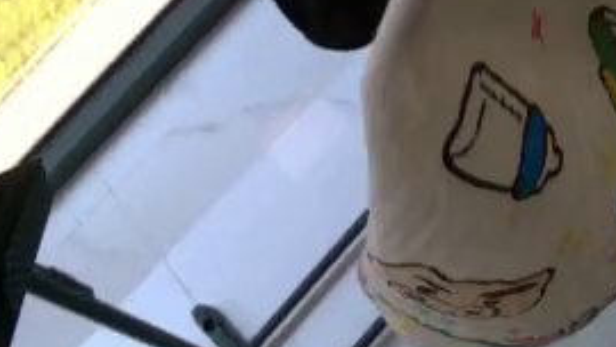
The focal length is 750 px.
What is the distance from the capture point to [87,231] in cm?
117.4

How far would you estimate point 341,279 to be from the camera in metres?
1.014

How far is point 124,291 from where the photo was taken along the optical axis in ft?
3.643

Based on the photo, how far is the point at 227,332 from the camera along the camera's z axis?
1022 millimetres

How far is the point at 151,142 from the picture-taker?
3.927 feet

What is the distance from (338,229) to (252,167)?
6.90 inches

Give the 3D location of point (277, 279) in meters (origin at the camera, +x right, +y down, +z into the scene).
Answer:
(-0.044, 0.148, 1.036)

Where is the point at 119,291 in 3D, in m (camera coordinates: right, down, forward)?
(-0.287, 0.179, 1.116)

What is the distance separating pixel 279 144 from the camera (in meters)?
1.116

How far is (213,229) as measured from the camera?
1.098 metres

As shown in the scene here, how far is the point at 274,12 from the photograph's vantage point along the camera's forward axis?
1.221 meters

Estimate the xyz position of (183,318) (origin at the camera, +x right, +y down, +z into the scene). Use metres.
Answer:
(-0.180, 0.209, 1.060)

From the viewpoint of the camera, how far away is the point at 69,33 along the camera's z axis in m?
3.198
